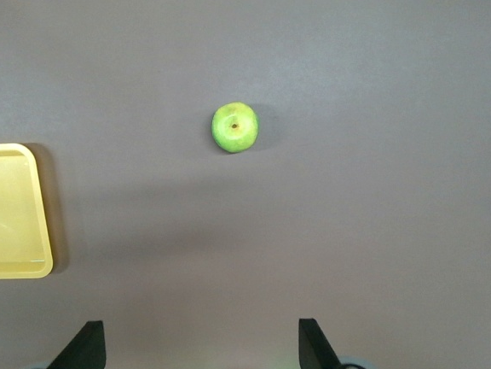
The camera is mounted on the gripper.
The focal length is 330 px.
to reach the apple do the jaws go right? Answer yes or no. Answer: yes
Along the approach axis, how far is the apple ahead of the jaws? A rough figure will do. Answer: 38 centimeters
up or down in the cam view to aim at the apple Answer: up
